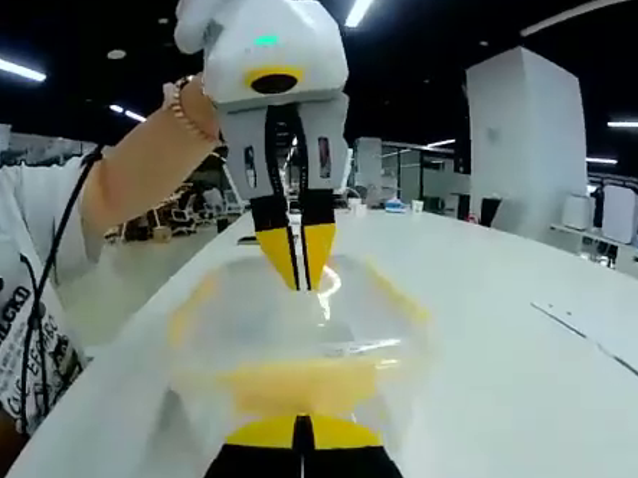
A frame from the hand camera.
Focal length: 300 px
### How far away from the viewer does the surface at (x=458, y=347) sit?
0.266 m.

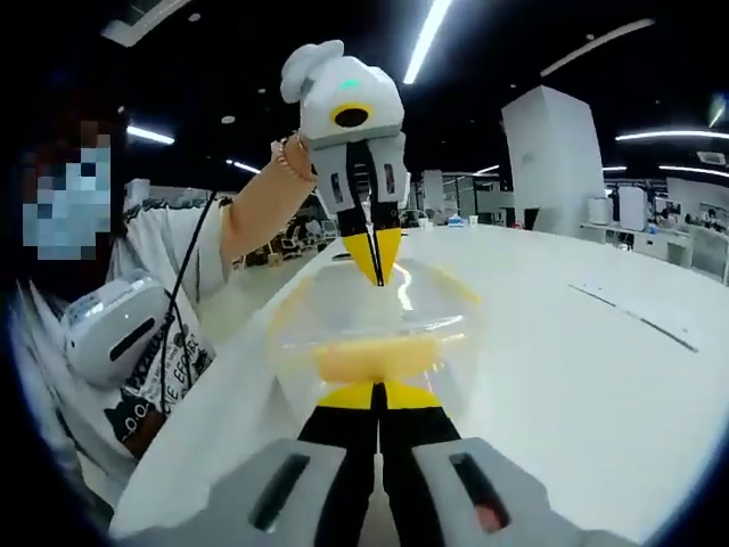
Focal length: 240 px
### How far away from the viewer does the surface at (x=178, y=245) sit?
0.261 m.

